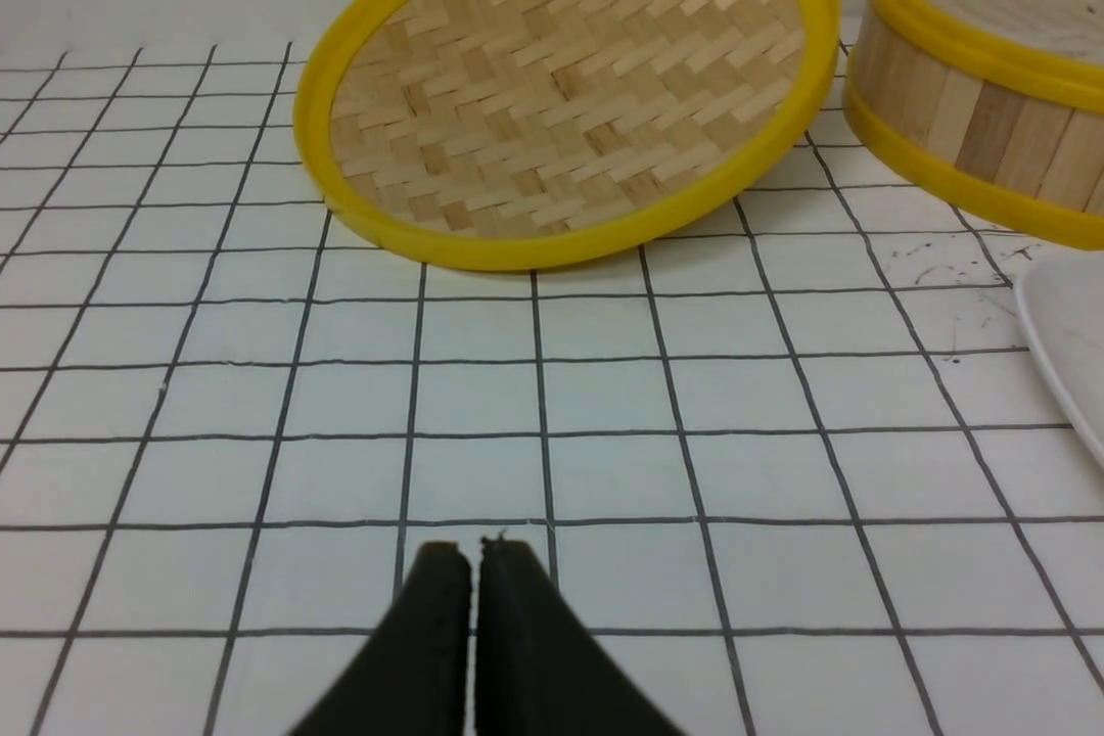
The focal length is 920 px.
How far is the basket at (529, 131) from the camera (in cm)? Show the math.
Actual size ~ 23.3 cm
Edge pixels: (295, 135), (799, 135)
Size in pixels = 799 - 295 = 504 px
Depth = focal length * actual size / size in pixels = 920 * 23.3 / 504 = 42.5 cm
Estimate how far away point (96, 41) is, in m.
0.59
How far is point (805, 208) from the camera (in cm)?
42.4
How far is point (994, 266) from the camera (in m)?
0.38
